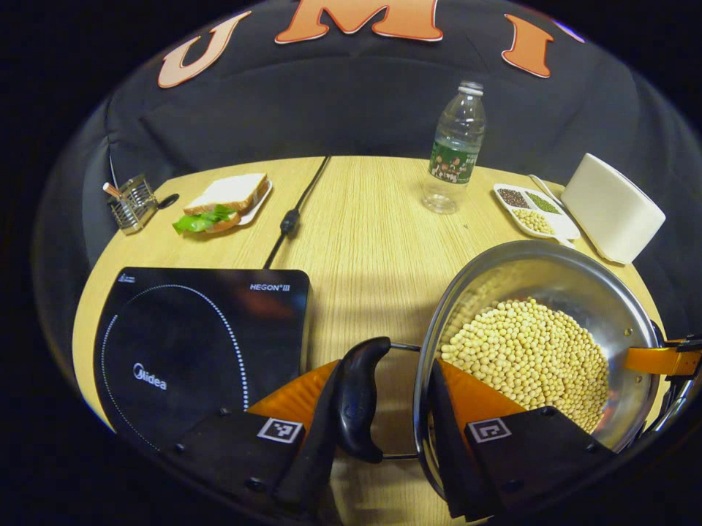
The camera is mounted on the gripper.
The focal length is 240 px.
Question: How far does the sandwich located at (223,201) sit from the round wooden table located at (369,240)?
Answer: About 0.201 m.

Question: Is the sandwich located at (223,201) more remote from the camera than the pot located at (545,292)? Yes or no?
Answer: Yes.

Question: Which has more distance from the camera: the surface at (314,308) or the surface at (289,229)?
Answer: The surface at (289,229).

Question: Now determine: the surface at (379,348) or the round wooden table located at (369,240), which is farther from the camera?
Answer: The round wooden table located at (369,240).

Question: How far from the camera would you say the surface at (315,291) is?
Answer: About 0.214 m.

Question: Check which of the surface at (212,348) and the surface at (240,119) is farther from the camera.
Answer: The surface at (240,119).

